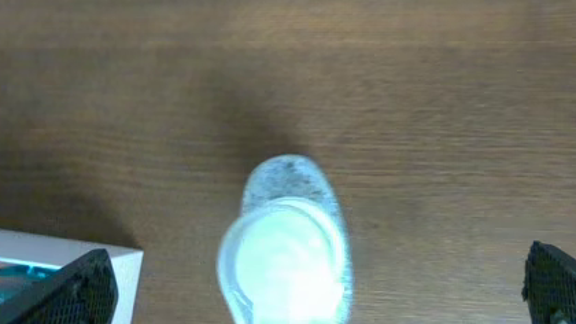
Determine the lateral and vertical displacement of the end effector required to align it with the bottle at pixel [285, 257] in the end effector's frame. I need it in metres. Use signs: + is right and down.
(-0.005, 0.021)

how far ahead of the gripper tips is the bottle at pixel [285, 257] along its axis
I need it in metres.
0.027

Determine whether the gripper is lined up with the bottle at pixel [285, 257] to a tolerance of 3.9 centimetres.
yes

